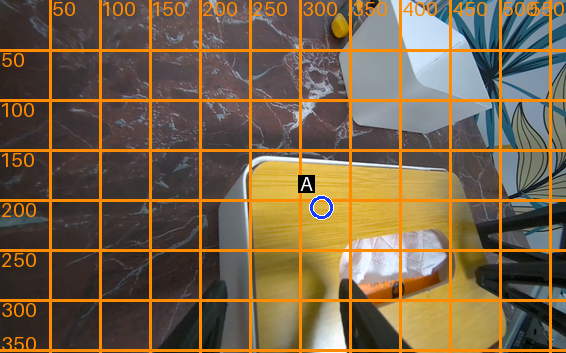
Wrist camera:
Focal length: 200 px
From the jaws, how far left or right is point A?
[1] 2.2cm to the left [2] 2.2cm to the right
2
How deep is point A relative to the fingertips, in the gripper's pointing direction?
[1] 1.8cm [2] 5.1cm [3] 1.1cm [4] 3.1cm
4
